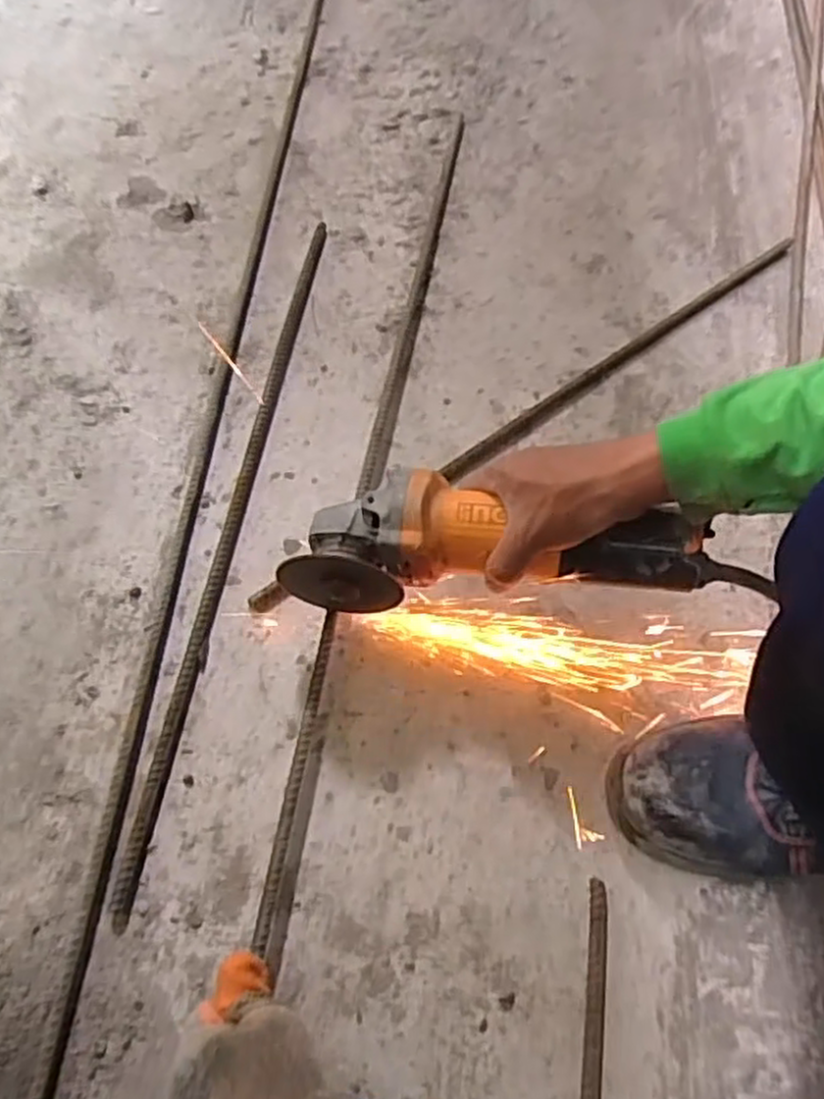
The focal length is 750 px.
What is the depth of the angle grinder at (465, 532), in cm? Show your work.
Endpoints: (275, 570), (701, 537)
Real size ≈ 29.2 cm
Size in the image = √((701 − 275)² + (570 − 537)²) = 427 px
Depth = focal length × real size / size in the image = 750 × 29.2 / 427 = 51.3 cm
